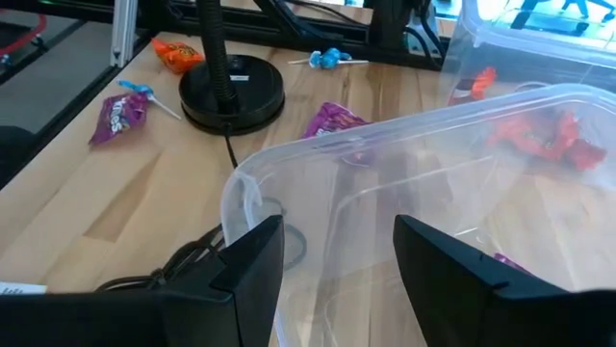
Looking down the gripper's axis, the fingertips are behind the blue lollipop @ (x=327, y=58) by 39 centimeters.
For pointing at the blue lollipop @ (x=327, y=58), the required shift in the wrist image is up.
